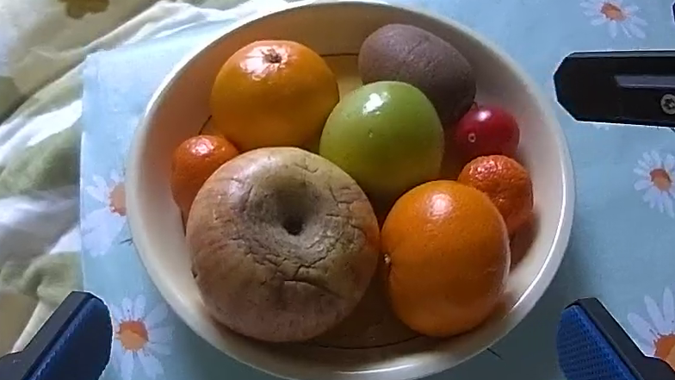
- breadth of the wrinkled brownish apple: 0.066 metres.
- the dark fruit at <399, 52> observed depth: 0.255 metres.
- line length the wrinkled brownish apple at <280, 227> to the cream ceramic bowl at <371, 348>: 0.066 metres.
